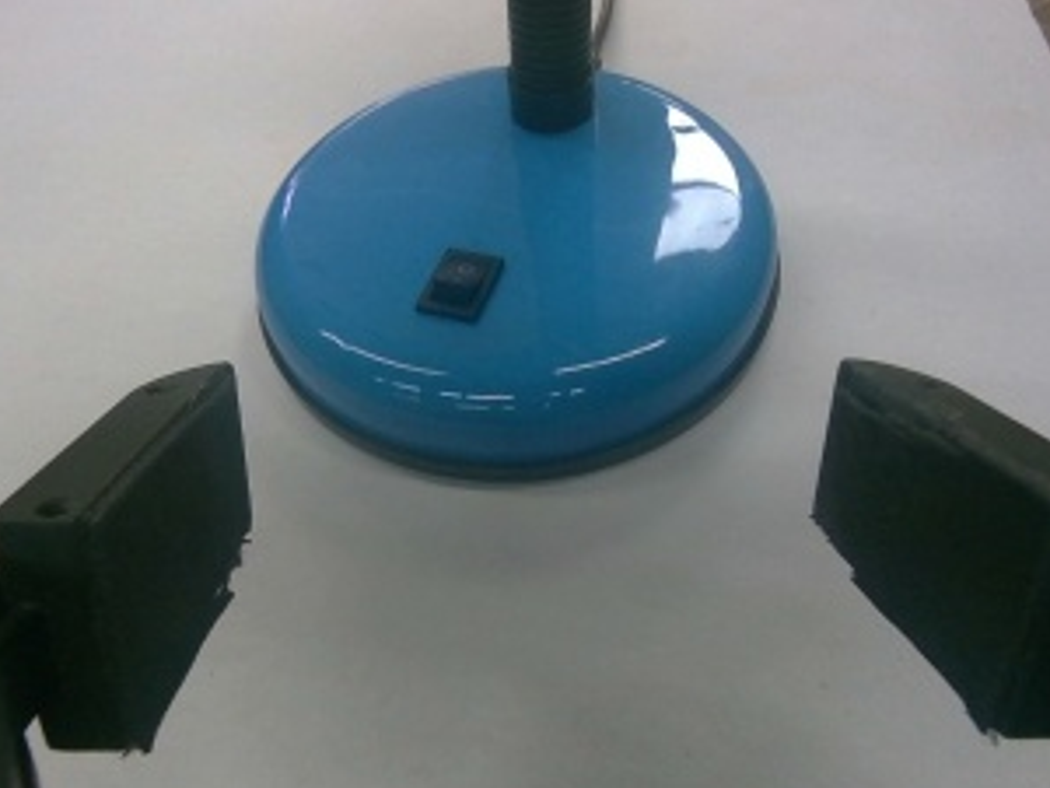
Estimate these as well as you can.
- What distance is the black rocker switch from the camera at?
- The z-distance from the camera to the black rocker switch is 6.9 inches.
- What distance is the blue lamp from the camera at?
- The z-distance from the camera to the blue lamp is 7.1 inches.
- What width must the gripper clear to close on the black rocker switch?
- The real width of the black rocker switch is roughly 0.6 inches.
